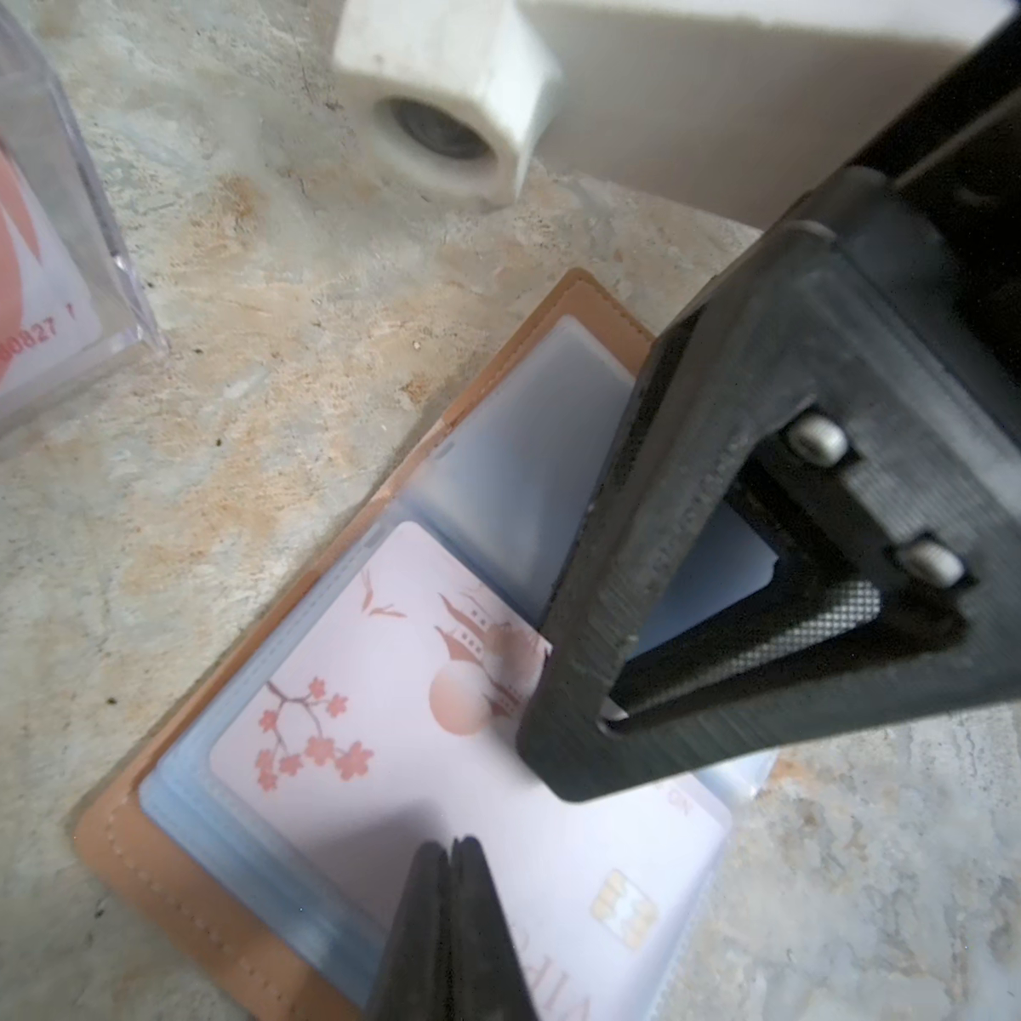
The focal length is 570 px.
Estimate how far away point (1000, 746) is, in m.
0.166
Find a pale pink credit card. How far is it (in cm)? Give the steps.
Pixel: (365, 753)
Edges: (303, 638), (664, 967)
Size in pixels = sqrt((664 - 303)^2 + (967 - 638)^2) = 488 px
Actual size ≈ 8.9 cm
Depth = focal length * actual size / size in pixels = 570 * 8.9 / 488 = 10.4 cm
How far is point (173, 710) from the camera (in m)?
0.095
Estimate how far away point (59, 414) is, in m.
0.103
